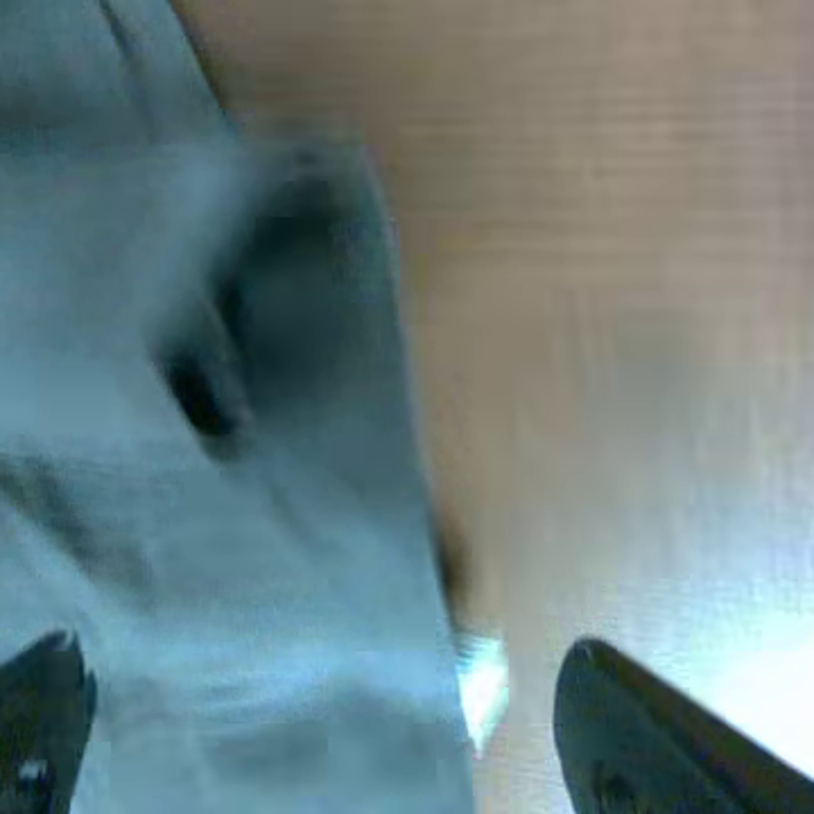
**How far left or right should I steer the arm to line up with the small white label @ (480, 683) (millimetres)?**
Estimate: 37 mm to the right.

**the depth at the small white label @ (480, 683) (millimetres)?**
I'd estimate 172 mm.

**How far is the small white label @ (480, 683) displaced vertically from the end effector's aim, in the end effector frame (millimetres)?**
Moving 60 mm down aligns it.

